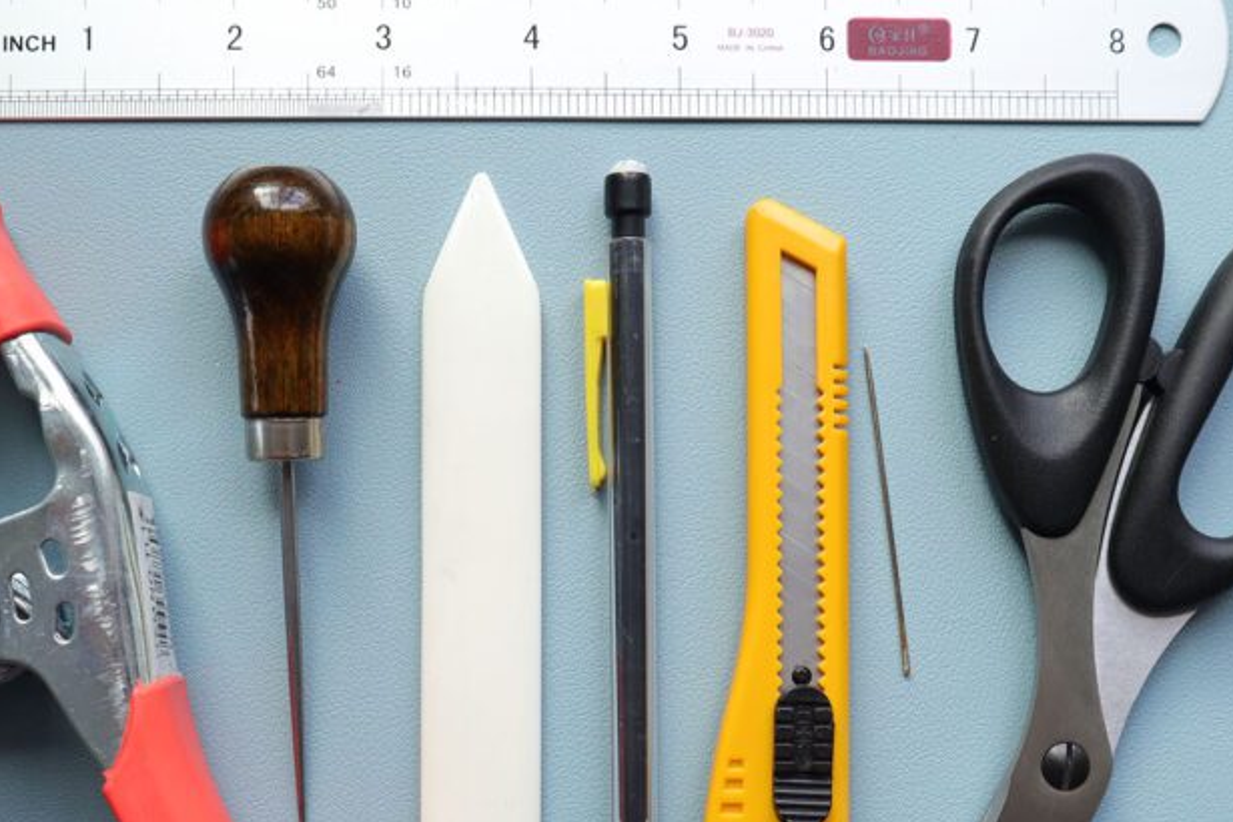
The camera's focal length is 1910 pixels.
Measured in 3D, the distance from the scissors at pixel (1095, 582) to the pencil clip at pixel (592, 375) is 95 millimetres.
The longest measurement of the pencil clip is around 37 millimetres.
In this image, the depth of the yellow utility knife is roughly 334 millimetres.
